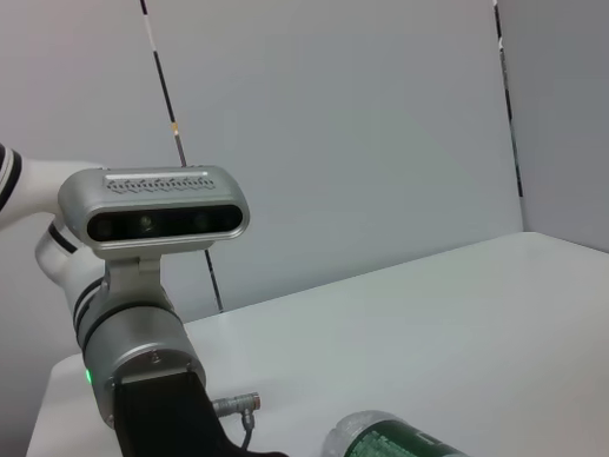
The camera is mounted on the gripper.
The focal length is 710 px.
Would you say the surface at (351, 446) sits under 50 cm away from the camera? yes
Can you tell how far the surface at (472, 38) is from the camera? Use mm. about 863 mm
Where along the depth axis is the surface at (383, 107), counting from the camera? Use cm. about 86.2 cm
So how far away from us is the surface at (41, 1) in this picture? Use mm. about 776 mm
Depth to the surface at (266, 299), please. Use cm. about 88.8 cm
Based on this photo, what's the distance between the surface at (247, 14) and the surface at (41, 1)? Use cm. about 21.6 cm
